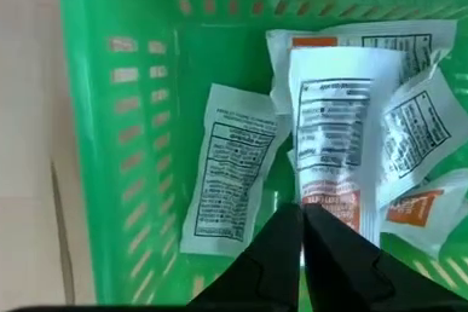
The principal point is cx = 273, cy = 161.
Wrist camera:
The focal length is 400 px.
**Using the camera axes x forward, y left, z up, what are the x, y, z coordinates of the white paper packet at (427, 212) in millimeters?**
(147, -58, -20)

